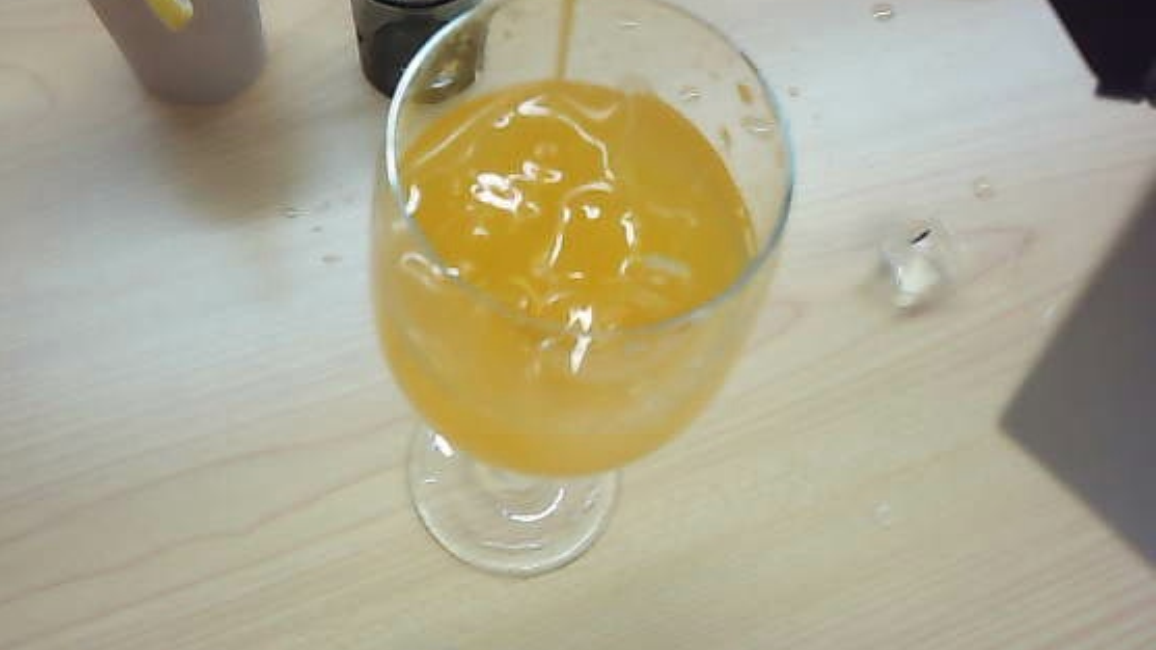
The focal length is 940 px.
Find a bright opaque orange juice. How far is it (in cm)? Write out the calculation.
Position in the image: (582, 217)
Opposite edges: (557, 472), (570, 82)
Size in the image = sqrt((570 - 557)^2 + (472 - 82)^2) = 390 px
Physical size ≈ 7.5 cm
Distance from the camera = focal length * physical size / size in the image = 940 * 7.5 / 390 = 18.1 cm
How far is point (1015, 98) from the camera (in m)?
0.404
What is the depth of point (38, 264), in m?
0.353
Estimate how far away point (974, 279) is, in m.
0.370
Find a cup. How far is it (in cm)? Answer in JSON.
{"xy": [204, 61], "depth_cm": 35.5}
